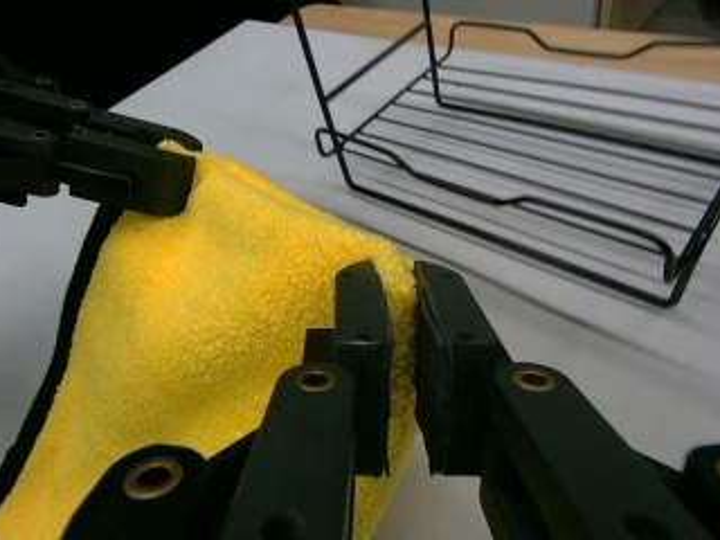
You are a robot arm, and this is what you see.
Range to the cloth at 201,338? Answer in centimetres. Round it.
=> That's 13 cm.
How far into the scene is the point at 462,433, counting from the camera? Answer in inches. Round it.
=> It's roughly 3 in from the lens.
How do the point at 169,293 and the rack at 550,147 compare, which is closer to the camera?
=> Closer: the point at 169,293
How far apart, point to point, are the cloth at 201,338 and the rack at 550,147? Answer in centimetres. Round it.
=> It comes to 26 cm.
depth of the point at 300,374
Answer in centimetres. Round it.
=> Depth: 7 cm.
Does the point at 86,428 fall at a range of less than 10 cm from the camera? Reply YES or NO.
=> NO.
